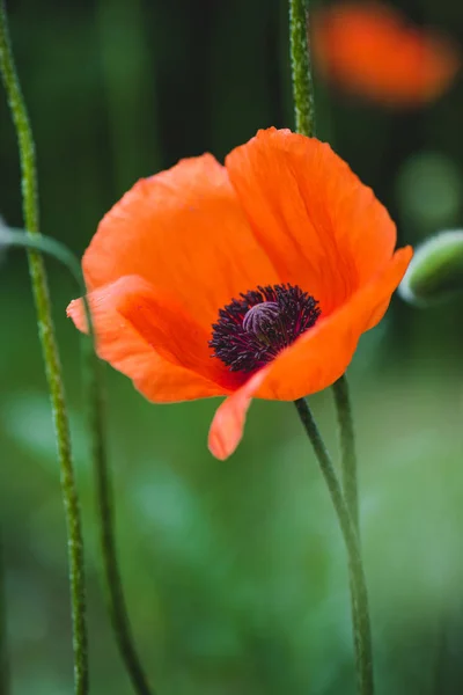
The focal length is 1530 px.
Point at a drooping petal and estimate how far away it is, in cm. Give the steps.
Location: (309, 356)
Endpoints: (210, 446), (411, 254)
Size in pixels = √((411 - 210)² + (446 - 254)²) = 278 px
Actual size ≈ 6.3 cm
Distance from the camera = focal length · actual size / size in pixels = 1530 · 6.3 / 278 = 34.7 cm
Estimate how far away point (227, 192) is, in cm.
41.9
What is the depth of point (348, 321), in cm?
34.9
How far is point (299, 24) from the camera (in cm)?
34.9
